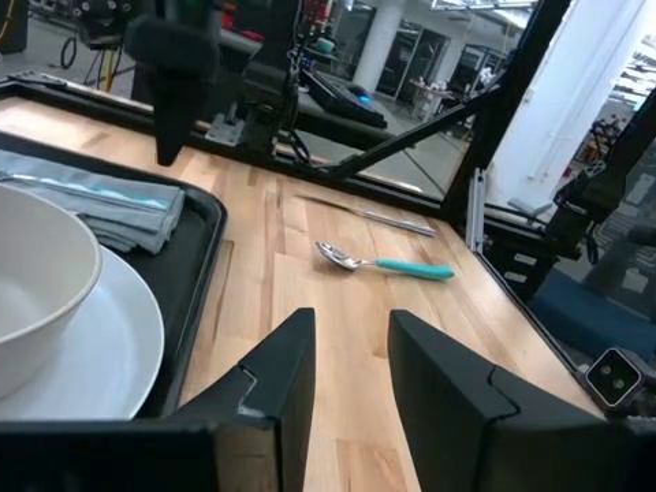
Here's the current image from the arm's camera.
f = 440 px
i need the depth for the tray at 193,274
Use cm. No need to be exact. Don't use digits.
Thirty-eight centimetres

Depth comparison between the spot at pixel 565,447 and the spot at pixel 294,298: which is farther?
The spot at pixel 294,298

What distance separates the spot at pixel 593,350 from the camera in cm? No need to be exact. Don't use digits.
One hundred thirty-nine centimetres

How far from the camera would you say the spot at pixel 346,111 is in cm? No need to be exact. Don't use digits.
One hundred eleven centimetres

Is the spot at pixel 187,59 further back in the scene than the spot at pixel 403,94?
No

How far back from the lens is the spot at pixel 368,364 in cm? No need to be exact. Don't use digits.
Thirty-seven centimetres

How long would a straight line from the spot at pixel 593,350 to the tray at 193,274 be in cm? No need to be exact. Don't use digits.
One hundred forty-one centimetres

